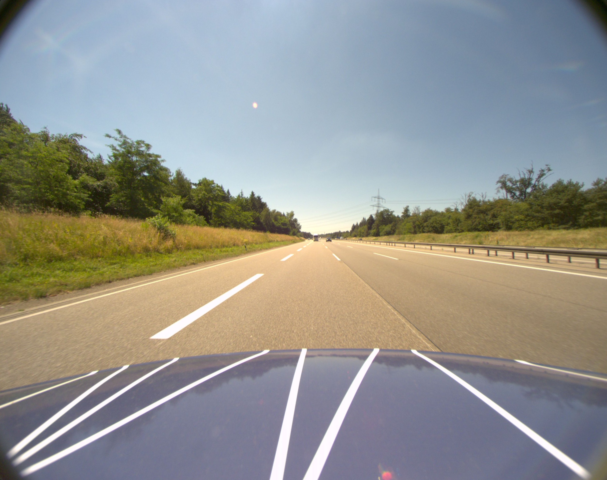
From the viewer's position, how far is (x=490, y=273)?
8724 millimetres

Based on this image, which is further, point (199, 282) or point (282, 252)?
point (282, 252)

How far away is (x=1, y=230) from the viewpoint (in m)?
7.62

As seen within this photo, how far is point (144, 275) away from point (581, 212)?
2951 inches

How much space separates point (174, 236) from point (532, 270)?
20.4m

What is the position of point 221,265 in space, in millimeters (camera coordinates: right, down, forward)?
(-5414, 1491, 13818)

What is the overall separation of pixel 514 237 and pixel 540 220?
23385mm

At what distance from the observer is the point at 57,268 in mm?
7842

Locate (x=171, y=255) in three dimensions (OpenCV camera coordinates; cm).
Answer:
(-867, 84, 1389)

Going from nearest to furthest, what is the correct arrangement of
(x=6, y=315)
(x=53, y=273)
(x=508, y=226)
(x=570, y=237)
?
(x=6, y=315) < (x=53, y=273) < (x=570, y=237) < (x=508, y=226)

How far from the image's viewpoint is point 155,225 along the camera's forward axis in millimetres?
15118

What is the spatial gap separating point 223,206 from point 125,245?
4454cm

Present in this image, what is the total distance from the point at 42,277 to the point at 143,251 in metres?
5.32

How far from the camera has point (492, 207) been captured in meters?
64.8

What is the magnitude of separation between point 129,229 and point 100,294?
7.90m

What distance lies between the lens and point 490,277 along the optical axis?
7958mm

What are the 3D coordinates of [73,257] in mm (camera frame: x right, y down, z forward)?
(-9493, 616, 8741)

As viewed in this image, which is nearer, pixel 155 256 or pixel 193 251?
pixel 155 256

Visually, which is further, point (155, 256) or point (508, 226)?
point (508, 226)

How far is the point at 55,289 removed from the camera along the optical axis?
6.65 metres

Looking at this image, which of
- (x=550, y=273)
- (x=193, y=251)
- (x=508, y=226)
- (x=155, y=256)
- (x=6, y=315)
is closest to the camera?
(x=6, y=315)

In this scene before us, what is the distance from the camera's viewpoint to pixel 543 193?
170 ft

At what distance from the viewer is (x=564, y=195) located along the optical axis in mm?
46416
